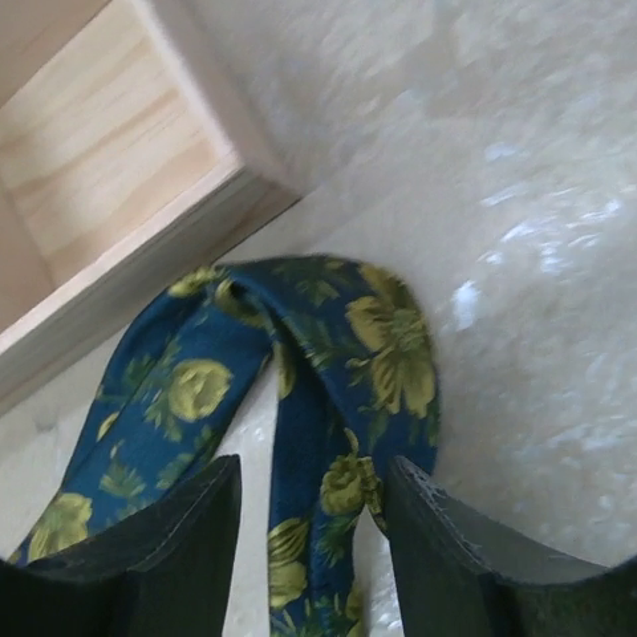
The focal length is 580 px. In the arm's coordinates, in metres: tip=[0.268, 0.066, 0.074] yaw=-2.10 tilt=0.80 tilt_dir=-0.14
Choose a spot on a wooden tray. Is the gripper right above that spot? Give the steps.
Wooden tray: pixel (8, 155)
Spot straight below the gripper: (353, 439)
Offset right in the picture: about -0.160 m
Offset up in the picture: about 0.110 m
Picture right, in the arm's axes = (cos(yaw), sin(yaw)) = (cos(-2.10), sin(-2.10)) = (-0.505, -0.863)
Picture up, in the arm's axes = (-sin(yaw), cos(yaw)) = (0.863, -0.505)
Move = offset right * picture right + offset up * picture up = -0.160 * (-0.505, -0.863) + 0.110 * (0.863, -0.505) = (0.176, 0.083) m
New position = tip + move = (0.268, 0.066) + (0.176, 0.083) = (0.444, 0.149) m
Distance to move = sqrt(0.176^2 + 0.083^2) = 0.195 m
Lined up (within 0.02 m)? 0.195 >= 0.02, so no
